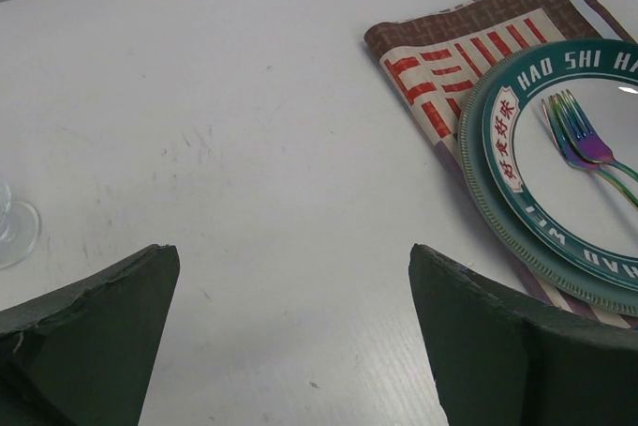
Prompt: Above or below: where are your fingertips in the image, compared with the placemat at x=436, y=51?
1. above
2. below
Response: 2

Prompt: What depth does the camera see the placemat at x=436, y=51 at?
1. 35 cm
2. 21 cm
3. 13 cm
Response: 1

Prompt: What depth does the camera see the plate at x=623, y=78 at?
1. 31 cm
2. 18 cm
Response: 1

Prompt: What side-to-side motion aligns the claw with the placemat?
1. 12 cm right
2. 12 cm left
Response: 1

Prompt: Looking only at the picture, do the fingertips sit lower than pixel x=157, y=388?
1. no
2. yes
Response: 1

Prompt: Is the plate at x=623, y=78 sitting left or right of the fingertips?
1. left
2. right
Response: 2

